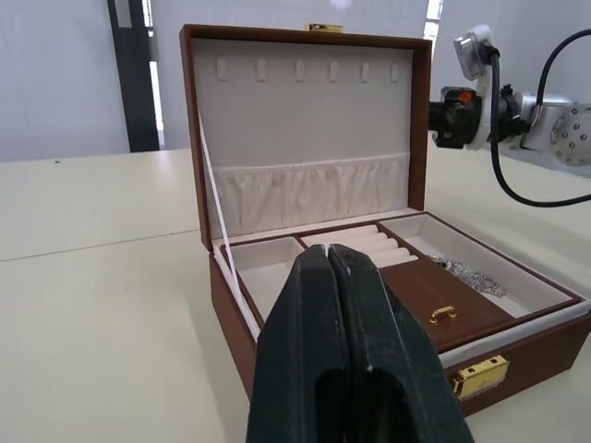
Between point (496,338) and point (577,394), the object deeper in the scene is point (577,394).
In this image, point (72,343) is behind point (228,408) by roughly four centimetres.
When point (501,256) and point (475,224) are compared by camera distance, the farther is point (475,224).
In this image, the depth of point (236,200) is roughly thirty-one centimetres.
